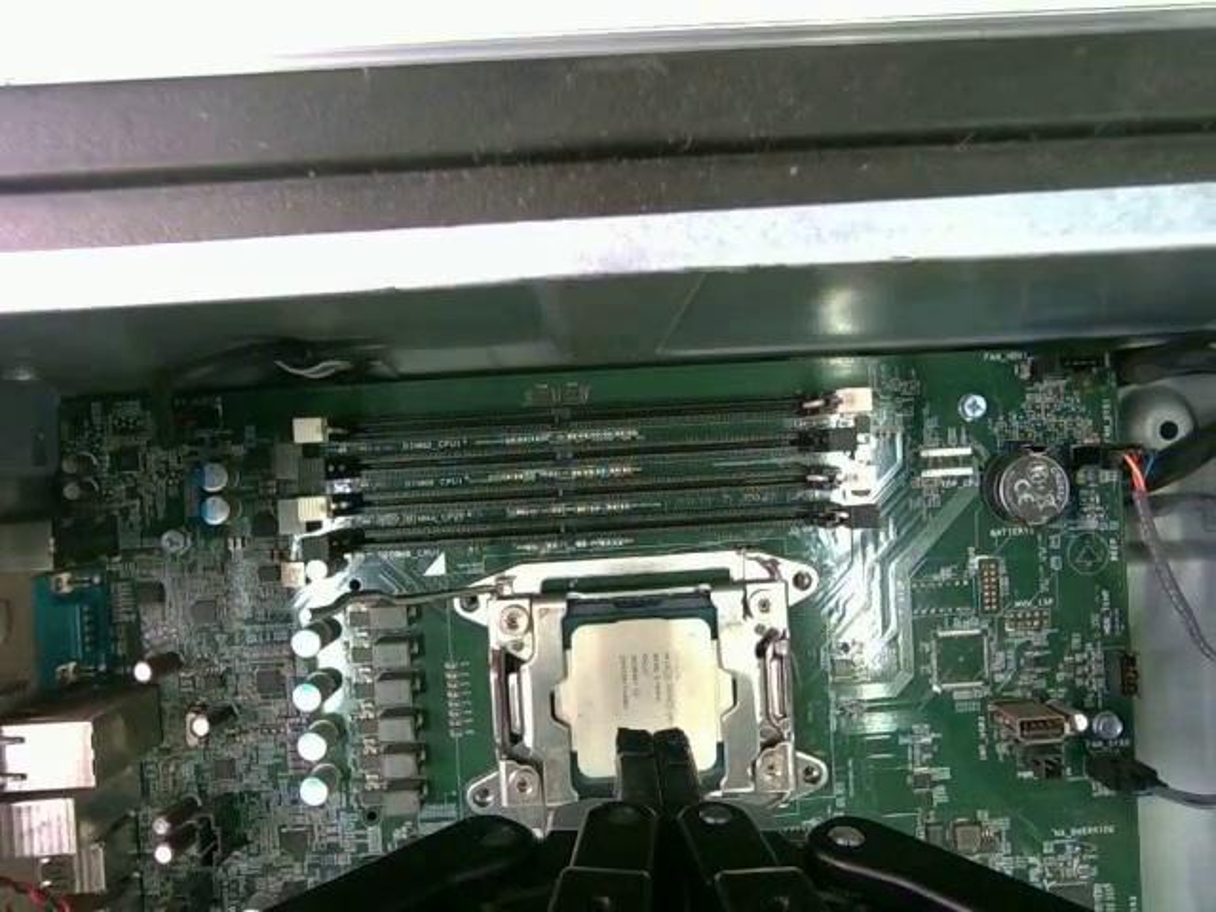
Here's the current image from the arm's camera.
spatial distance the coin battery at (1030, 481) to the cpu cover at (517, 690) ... 155 millimetres
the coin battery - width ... 23 millimetres
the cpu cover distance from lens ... 206 millimetres
